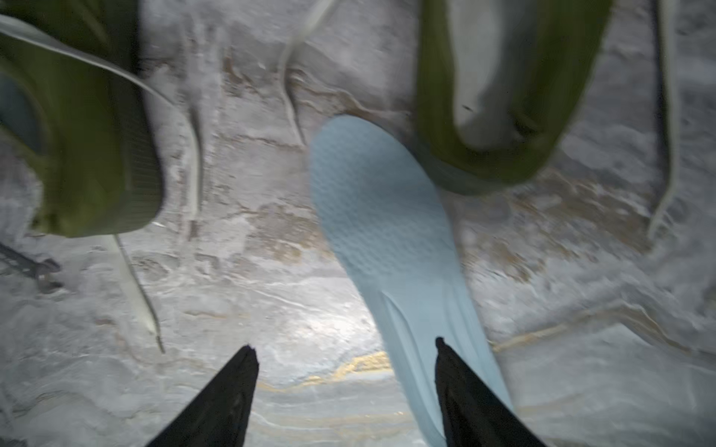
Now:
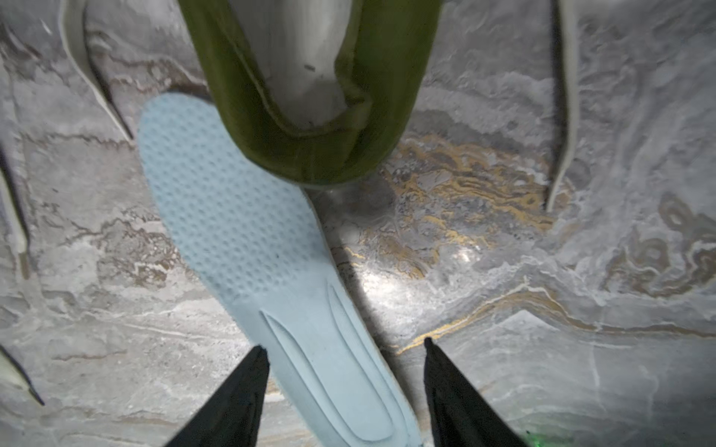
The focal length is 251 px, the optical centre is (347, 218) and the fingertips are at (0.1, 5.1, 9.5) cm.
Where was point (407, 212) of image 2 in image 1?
[520, 225]
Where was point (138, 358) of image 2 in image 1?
[257, 322]
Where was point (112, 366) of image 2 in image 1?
[233, 326]
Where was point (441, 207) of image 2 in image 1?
[550, 224]
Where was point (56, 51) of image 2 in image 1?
[263, 80]
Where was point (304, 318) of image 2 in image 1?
[419, 304]
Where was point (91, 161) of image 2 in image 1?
[266, 157]
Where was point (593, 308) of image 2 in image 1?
[690, 331]
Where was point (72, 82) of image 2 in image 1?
[269, 101]
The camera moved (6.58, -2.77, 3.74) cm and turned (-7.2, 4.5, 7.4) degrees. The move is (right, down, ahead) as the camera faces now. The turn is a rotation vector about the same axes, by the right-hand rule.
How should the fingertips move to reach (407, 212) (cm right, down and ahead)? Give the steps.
In image 1: (520, 225)
Lens distortion: small
With the camera's turn undone = (520, 225) rotated by (7.2, -4.5, -7.4) degrees = (491, 174)
Disparity in x = 491 − 407 = 84 px
Pixels from centre = 491 − 347 = 144 px
Depth = (focal length × move right − pixels from centre × move ahead) / disparity = (251 × 6.58 − 144 × 3.74) / 84 = (1651.58 − 538.56) / 84 = 1113.02 / 84 = 13.3 cm
Right of the camera = (x − centre x) × depth / focal length = (407 − 347) × 13.3 / 251 = 3.2 cm
Down from the camera = (y − centre y) × depth / focal length = (212 − 218) × 13.3 / 251 = -0.3 cm
Offset = (right, down, depth) − fingertips = (3.2, -0.3, 13.3) − (0.1, 5.1, 9.5) = (3.1, -5.4, 3.8) cm
If I closed now, would that point be between the fingertips? no
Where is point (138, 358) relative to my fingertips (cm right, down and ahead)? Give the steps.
In image 1: (257, 322)
Lens distortion: small
With the camera's turn undone = (257, 322) rotated by (7.2, -4.5, -7.4) degrees = (251, 301)
Disparity in x = 251 − 138 = 113 px
Pixels from centre = 251 − 347 = -96 px
Depth = (focal length × move right − pixels from centre × move ahead) / disparity = (251 × 6.58 − (-96) × 3.74) / 113 = (1651.58 − (-359.04)) / 113 = 2010.62 / 113 = 17.8 cm
Right of the camera ≈ -14.8 cm
Down from the camera ≈ 9.3 cm
Offset = (right, down, depth) − fingertips = (-14.8, 9.3, 17.8) − (0.1, 5.1, 9.5) = (-14.9, 4.2, 8.3) cm
If I closed now, would that point be between the fingertips? no
